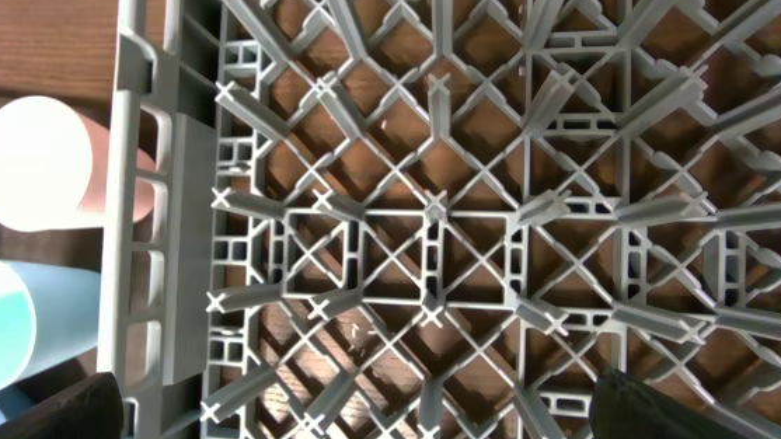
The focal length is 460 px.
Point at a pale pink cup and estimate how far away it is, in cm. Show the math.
Location: (42, 149)
Endpoints: (41, 97), (41, 229)
Apparent span = 229 − 97 = 132 px
True span ≈ 7.5 cm
Distance from the camera = focal length × true span / apparent span = 460 × 7.5 / 132 = 26.1 cm
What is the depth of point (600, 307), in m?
0.264
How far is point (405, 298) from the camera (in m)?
0.288
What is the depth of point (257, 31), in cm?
26.3
